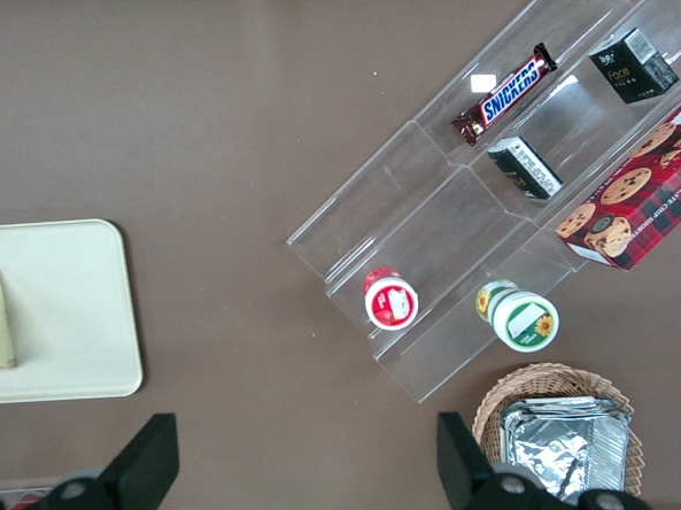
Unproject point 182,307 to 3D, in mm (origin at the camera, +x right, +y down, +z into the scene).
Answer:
(-216, 72, 621)

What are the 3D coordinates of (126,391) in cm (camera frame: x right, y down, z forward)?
(-30.0, 19.1, 64.0)

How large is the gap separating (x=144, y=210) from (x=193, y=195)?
0.225ft

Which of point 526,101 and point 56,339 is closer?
point 526,101

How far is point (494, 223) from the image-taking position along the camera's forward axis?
0.604 m

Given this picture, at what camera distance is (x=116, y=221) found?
1.979 feet

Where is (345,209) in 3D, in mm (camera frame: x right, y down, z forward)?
(6, -59, 598)

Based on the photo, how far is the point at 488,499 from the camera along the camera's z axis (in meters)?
0.095

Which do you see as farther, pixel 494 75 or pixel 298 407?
pixel 298 407

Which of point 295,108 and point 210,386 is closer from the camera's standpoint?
point 295,108

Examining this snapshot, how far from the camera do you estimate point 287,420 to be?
64.5 centimetres

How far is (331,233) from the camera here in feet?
1.983

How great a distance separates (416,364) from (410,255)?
14.5cm

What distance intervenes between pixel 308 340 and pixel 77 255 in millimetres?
328

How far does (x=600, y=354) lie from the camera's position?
0.624 meters

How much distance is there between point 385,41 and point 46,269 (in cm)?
53.4

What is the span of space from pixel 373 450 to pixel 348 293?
0.779ft

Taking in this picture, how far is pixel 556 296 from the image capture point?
2.006ft

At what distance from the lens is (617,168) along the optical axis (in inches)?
19.95

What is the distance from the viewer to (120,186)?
59.6cm

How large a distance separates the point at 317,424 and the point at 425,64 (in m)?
0.502
